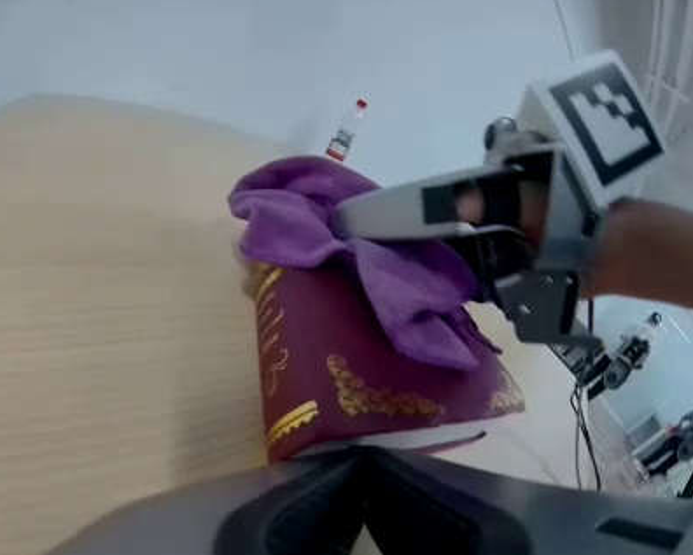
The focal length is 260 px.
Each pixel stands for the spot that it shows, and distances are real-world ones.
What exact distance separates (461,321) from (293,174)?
0.152 meters

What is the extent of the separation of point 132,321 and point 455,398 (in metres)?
0.179

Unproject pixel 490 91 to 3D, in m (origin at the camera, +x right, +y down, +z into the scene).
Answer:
(0.684, -0.931, 1.075)

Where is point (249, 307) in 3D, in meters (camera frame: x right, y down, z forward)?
(-0.064, 0.019, 0.168)

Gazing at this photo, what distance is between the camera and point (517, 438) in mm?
199

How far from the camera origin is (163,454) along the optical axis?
0.076 meters

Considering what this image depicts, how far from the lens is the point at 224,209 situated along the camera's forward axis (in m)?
0.266

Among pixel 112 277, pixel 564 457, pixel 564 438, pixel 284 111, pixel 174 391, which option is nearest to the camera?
pixel 174 391

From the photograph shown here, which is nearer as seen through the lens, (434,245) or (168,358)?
(168,358)

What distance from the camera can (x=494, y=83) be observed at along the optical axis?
104.3 centimetres

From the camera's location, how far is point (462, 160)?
4.320 feet

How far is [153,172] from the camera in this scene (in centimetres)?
26.0

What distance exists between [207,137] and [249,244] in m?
0.506

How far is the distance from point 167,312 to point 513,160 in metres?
0.200

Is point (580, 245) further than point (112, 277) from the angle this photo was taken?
No

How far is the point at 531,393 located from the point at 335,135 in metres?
0.833

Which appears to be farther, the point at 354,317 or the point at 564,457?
the point at 564,457

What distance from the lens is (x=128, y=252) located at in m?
0.150

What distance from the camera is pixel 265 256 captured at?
14.5 cm

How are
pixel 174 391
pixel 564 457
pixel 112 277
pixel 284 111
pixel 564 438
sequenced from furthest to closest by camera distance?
1. pixel 284 111
2. pixel 564 438
3. pixel 564 457
4. pixel 112 277
5. pixel 174 391

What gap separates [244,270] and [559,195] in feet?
0.667

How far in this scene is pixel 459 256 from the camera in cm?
16.5

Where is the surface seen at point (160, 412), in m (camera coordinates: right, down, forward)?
(-0.079, 0.054, 0.088)
